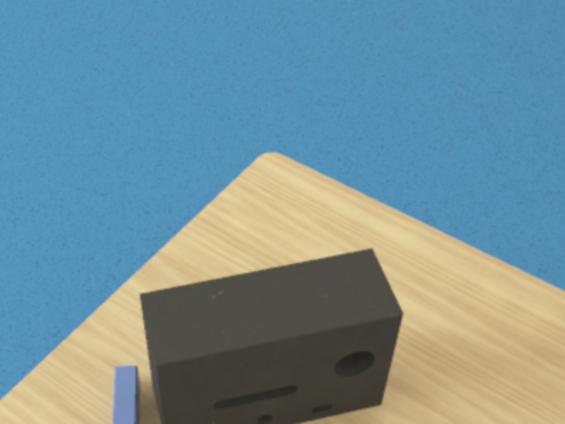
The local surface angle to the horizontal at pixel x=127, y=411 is 2 deg.
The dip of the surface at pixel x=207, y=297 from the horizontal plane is 0 deg.
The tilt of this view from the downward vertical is 44 deg.
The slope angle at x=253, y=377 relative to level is 90 deg.
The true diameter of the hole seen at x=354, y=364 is 2.1 centimeters.
